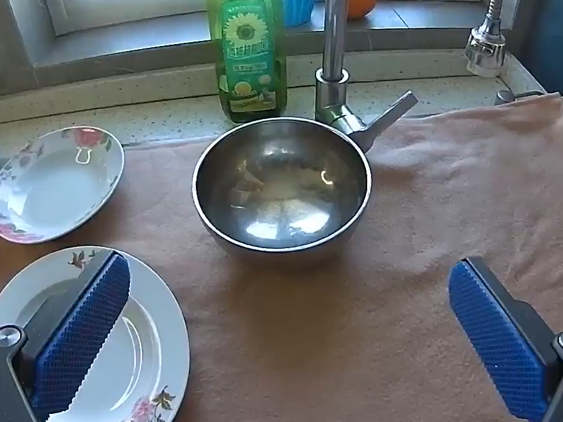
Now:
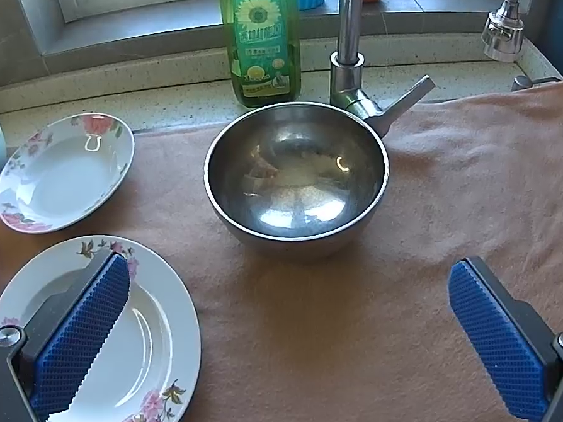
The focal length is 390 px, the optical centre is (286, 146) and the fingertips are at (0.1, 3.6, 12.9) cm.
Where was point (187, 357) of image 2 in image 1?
[176, 365]
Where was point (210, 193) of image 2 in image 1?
[198, 205]
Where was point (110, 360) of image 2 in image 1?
[103, 366]
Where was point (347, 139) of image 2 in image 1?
[331, 153]
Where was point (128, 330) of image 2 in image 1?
[118, 339]
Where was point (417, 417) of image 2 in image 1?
[403, 421]
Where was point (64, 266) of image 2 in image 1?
[56, 275]
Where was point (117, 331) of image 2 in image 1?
[114, 334]
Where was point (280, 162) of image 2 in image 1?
[266, 176]
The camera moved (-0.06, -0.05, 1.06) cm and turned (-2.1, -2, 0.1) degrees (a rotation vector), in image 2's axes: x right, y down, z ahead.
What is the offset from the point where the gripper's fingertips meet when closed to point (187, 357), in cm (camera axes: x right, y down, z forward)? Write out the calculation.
Same point in image 1: (176, 365)
Lens distortion: too large to triangulate
Depth by eye ≈ 24.0 cm
Right of the camera ≈ -7.0 cm
Down from the camera ≈ 15.0 cm
Offset = (right, down, depth) − fingertips = (-7.0, 15.0, 24.0) − (0.1, 3.6, 12.9) = (-7.1, 11.4, 11.1) cm
Is that point where the fingertips would close? no
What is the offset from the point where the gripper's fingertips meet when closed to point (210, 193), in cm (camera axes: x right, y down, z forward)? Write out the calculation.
Same point in image 1: (198, 205)
Lens distortion: small
Corrected for the turn = (198, 205) rotated by (2.1, 2, -0.1) degrees = (213, 190)
Disparity in x = 213 − 210 = 3 px, too small to triangulate
Depth by eye ≈ 28.5 cm
Right of the camera = (x − centre x) × depth ÷ focal length = (210 − 286) × 28.5 ÷ 390 = -5.6 cm
Down from the camera = (y − centre y) × depth ÷ focal length = (193 − 146) × 28.5 ÷ 390 = 3.4 cm
Offset = (right, down, depth) − fingertips = (-5.6, 3.4, 28.5) − (0.1, 3.6, 12.9) = (-5.7, -0.2, 15.6) cm
Is that point where the fingertips would close? no
